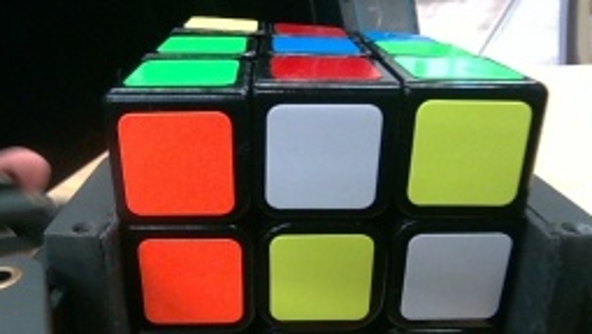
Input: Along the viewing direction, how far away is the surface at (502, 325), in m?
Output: 0.082 m
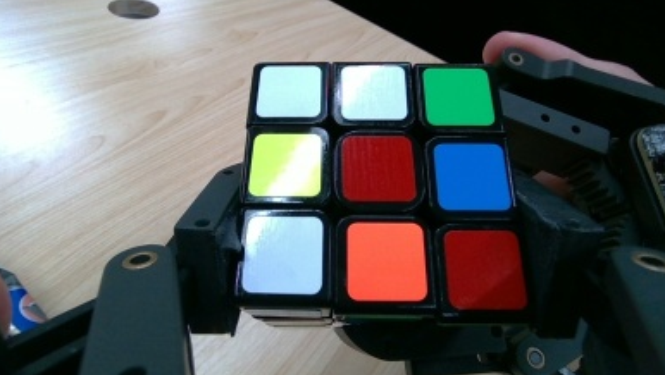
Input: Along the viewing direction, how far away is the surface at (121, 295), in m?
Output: 0.060 m
